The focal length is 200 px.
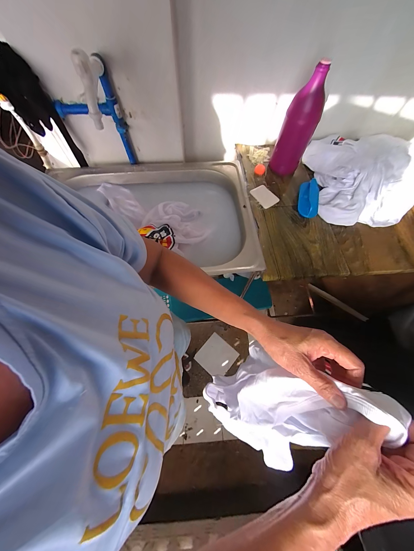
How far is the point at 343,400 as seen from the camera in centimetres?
22.5

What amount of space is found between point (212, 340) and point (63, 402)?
1.118 meters

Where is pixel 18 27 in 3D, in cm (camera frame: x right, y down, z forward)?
(-36.8, -48.6, 39.0)

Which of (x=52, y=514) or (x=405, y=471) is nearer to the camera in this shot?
(x=52, y=514)

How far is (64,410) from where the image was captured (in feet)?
0.416

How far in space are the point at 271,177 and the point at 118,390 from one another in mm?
670

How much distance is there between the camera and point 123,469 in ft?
0.508

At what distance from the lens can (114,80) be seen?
467 millimetres

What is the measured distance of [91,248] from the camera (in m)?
0.177

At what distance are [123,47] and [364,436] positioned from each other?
2.486 feet

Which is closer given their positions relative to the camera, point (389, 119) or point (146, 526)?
point (389, 119)

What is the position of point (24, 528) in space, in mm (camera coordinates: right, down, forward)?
(-91, 128, 100)

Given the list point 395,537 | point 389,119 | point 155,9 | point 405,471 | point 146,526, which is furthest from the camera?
point 146,526

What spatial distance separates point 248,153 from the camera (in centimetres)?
65.9

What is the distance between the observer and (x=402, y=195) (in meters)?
0.556

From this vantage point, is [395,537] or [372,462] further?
[395,537]

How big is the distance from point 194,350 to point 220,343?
15.9cm

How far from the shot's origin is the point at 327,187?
585mm

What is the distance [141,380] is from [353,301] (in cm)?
121.9

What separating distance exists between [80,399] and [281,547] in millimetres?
219

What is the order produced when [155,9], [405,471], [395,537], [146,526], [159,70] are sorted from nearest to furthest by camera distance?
[405,471] < [395,537] < [155,9] < [159,70] < [146,526]

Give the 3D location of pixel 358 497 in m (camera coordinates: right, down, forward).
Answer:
(0.128, 0.188, 0.168)

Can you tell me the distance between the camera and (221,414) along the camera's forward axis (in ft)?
1.961
